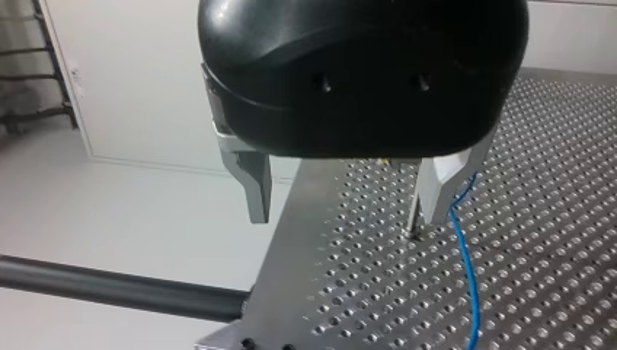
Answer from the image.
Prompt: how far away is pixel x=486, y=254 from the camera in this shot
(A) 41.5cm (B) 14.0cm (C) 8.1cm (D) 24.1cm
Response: A

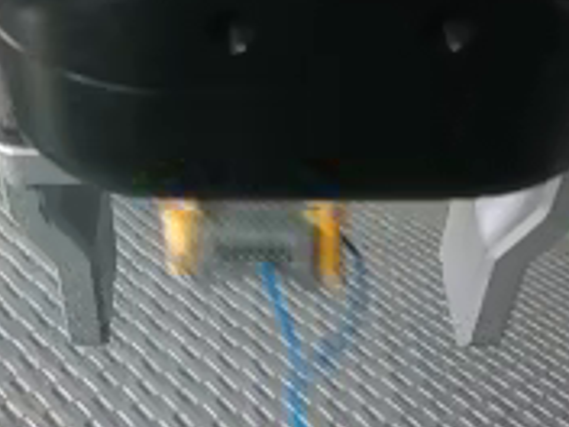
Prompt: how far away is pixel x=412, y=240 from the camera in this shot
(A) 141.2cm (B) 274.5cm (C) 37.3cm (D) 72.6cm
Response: D

